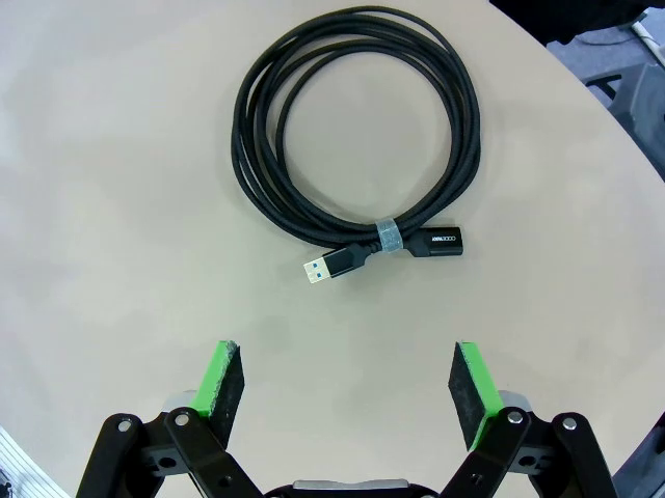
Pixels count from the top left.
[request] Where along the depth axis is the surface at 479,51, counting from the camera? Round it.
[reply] 21 centimeters
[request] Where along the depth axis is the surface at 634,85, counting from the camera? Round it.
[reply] 65 centimeters
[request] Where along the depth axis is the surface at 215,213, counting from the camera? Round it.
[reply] 23 centimeters
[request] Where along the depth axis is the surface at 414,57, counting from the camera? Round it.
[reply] 22 centimeters
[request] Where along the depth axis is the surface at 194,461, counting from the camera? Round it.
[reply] 8 centimeters
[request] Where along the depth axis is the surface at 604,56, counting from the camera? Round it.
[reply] 97 centimeters
